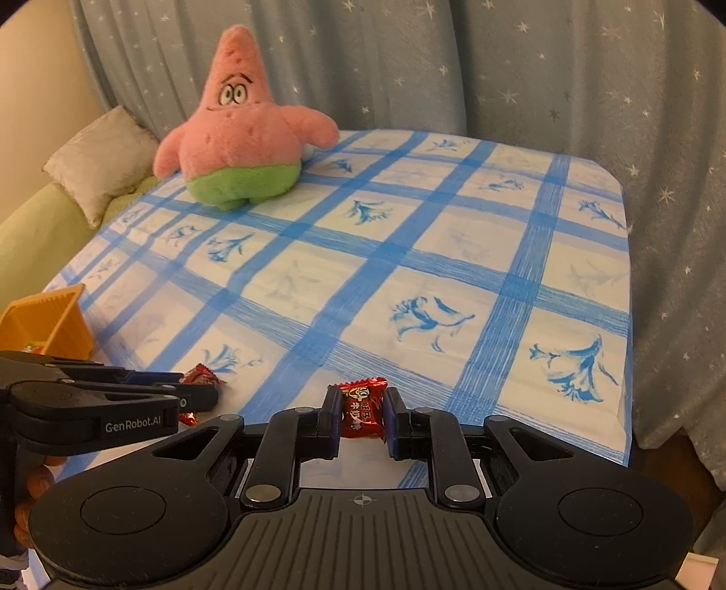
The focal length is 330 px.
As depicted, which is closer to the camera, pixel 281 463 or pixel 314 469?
pixel 281 463

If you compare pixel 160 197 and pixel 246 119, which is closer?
pixel 246 119

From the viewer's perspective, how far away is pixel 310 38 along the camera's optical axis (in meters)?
0.53

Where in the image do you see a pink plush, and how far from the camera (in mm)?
(241, 136), 336 mm

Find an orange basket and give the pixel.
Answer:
(59, 318)

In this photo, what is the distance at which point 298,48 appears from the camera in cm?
54.5

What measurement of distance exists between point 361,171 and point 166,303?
30.3 centimetres

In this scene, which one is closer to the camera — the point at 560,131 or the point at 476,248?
the point at 476,248

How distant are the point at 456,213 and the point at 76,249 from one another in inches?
56.13

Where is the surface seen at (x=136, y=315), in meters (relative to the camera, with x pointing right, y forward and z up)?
(-0.252, 0.318, -0.001)

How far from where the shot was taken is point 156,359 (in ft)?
0.88

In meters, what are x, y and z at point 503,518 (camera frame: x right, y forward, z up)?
(0.025, 0.048, -0.036)

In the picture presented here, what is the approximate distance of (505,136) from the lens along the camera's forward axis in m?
0.51

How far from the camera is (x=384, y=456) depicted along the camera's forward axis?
183 mm

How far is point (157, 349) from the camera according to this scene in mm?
277

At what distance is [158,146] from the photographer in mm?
1061

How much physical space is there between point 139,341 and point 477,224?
0.36 metres

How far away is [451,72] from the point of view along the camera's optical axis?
1.382 feet

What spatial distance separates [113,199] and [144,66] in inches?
20.02
